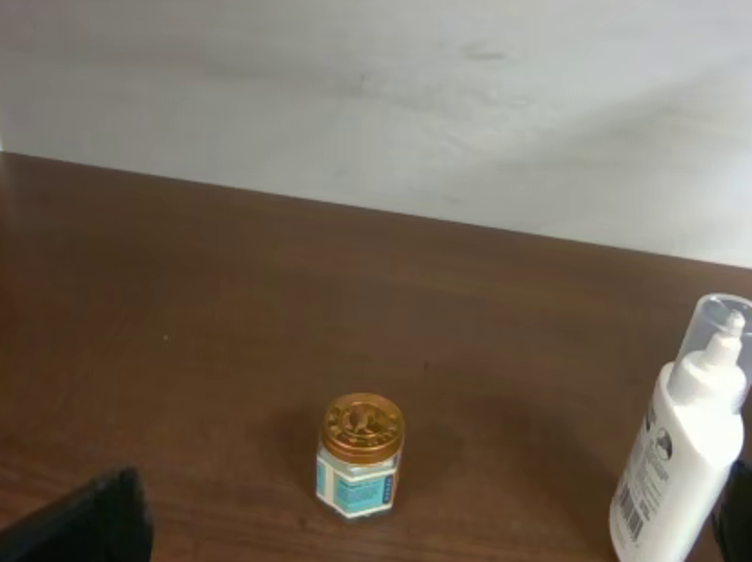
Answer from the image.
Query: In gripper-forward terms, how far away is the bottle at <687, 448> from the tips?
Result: 10.9 cm
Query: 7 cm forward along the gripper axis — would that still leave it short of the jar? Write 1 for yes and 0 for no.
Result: 1
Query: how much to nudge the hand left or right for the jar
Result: left: 3.5 cm
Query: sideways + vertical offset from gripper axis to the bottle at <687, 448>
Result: right: 9.8 cm / down: 8.7 cm
